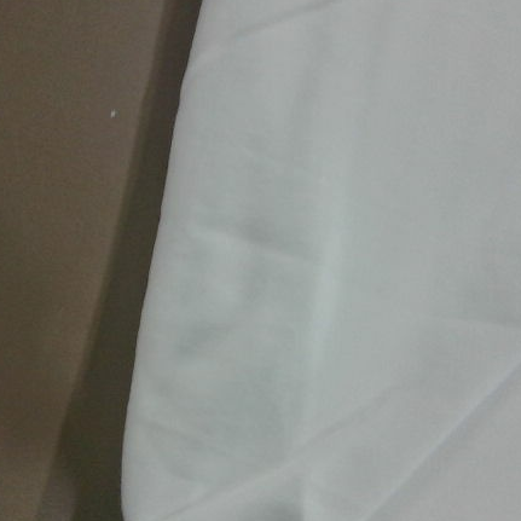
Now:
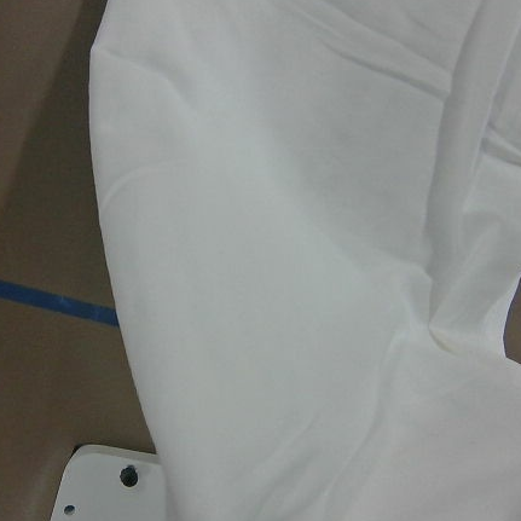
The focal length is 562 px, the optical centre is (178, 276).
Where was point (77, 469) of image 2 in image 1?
out of view
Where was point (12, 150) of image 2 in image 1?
out of view
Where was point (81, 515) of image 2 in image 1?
out of view
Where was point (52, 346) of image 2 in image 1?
out of view
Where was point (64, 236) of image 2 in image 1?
out of view
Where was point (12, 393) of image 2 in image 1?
out of view
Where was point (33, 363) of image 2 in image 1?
out of view
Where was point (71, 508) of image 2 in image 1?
out of view
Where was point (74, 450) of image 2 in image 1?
out of view
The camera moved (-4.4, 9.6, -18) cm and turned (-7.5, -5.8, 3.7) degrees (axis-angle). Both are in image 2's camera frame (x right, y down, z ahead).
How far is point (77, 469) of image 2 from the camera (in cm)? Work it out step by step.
Same point in image 1: out of view, so can't triangulate
Depth by eye ≈ 35.4 cm
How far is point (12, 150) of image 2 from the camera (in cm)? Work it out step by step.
Same point in image 1: out of view, so can't triangulate
Depth by eye ≈ 32.3 cm
